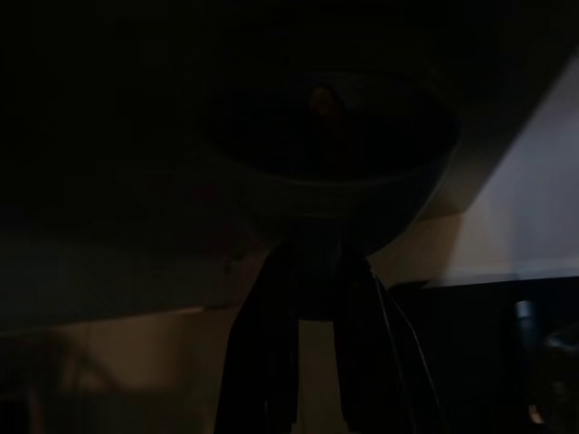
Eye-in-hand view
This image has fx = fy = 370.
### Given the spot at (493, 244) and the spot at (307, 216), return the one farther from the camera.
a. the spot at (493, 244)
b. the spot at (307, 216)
a

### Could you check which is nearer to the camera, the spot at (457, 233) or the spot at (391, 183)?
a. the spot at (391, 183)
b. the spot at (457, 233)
a

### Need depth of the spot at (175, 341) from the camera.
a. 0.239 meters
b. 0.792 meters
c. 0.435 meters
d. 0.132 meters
b

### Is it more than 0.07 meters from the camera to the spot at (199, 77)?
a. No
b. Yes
b

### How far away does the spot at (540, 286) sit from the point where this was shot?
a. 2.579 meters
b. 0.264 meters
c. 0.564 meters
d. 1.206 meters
c

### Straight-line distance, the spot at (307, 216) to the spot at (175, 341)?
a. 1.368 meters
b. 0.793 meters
b

